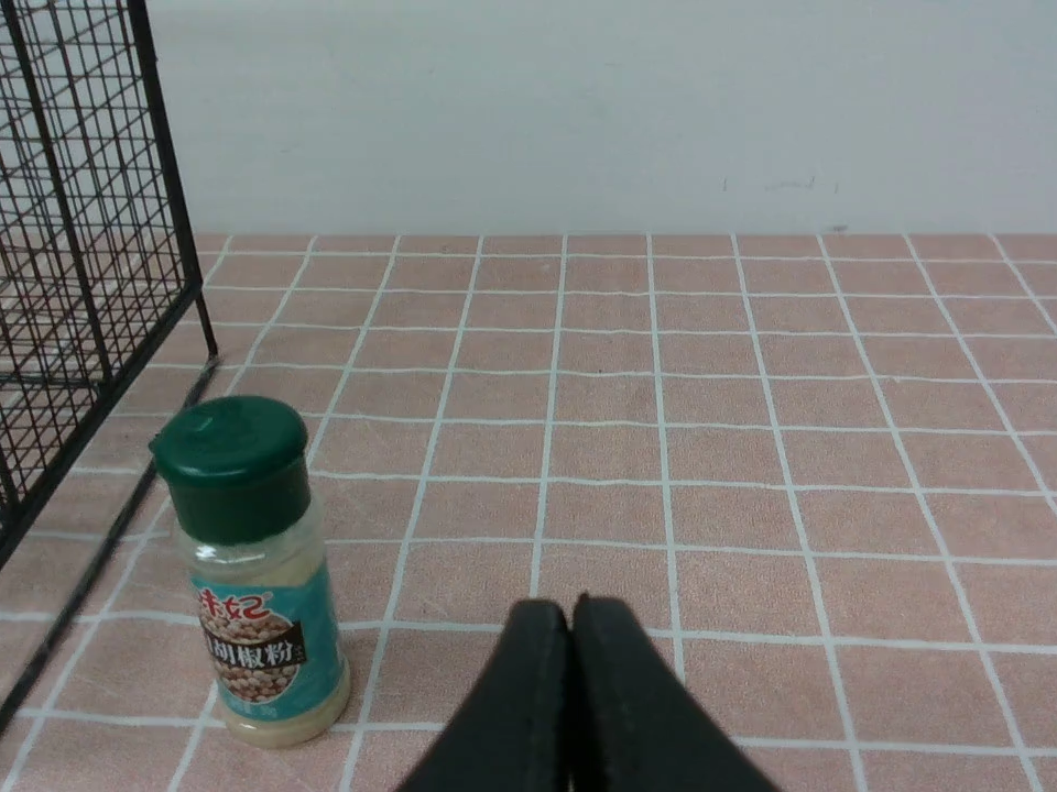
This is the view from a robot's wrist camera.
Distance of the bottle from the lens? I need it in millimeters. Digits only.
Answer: 251
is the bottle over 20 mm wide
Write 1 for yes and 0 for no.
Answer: 1
